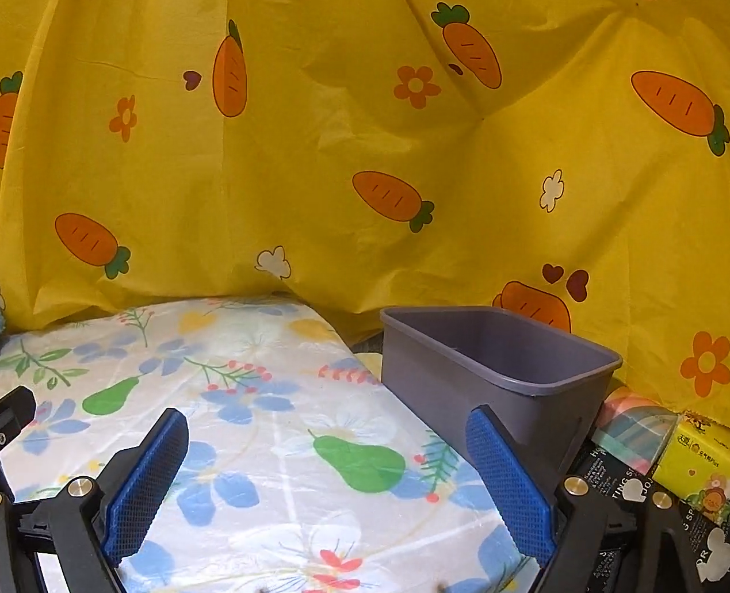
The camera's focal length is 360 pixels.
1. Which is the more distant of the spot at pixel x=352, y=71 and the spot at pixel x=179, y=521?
The spot at pixel x=352, y=71.
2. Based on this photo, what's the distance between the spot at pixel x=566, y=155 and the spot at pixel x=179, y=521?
65.3 cm.
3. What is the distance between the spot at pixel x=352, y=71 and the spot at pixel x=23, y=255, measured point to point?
63.5 cm.
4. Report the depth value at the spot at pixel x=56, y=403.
28.3 cm.
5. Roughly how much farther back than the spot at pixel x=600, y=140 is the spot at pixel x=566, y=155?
6.2 cm.
